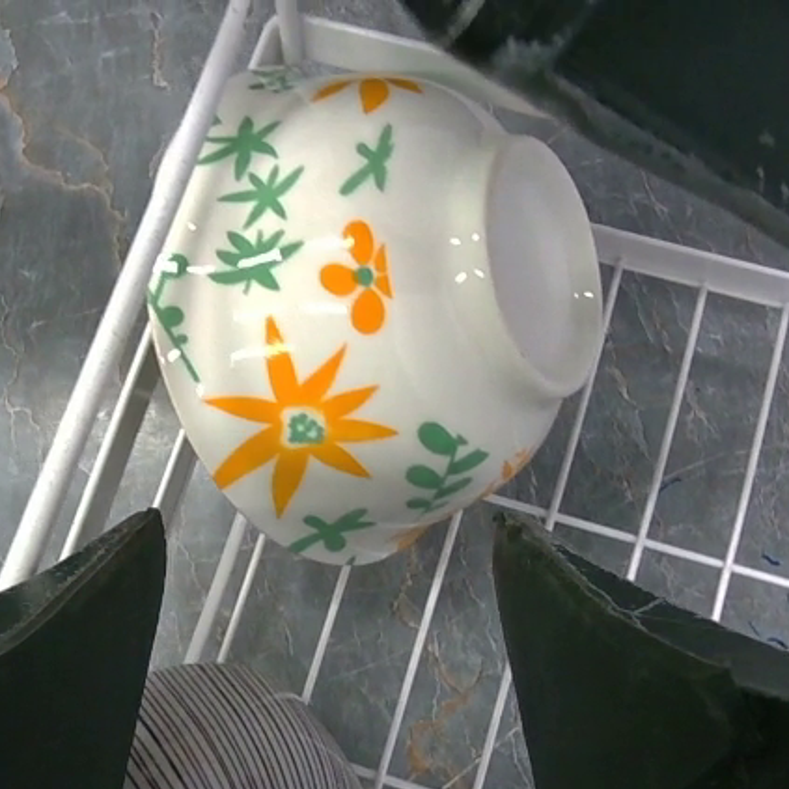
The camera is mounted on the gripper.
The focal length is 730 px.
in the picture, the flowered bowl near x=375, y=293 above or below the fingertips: Above.
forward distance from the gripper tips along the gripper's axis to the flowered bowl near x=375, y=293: 2.1 centimeters.
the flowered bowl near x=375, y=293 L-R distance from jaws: 0.9 centimeters to the right.
